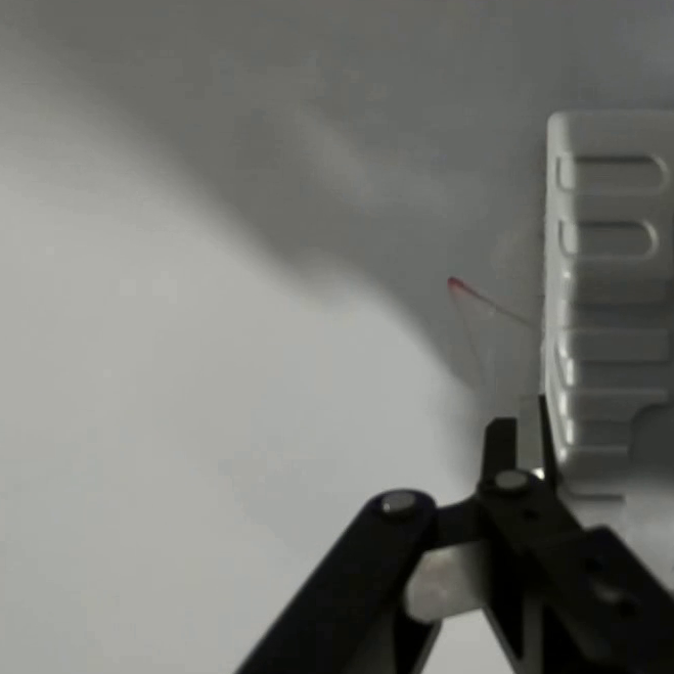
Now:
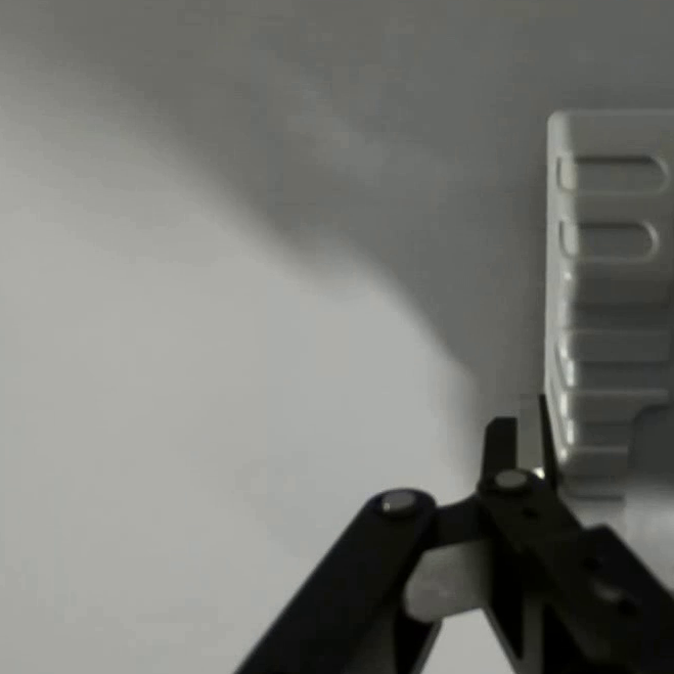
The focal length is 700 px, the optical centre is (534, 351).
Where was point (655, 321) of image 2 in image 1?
moved
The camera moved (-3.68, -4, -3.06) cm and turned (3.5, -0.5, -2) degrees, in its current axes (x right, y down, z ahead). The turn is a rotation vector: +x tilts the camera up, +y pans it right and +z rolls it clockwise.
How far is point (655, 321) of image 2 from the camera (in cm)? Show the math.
In image 1: it moved, so can't triangulate
Depth ≈ 12.2 cm
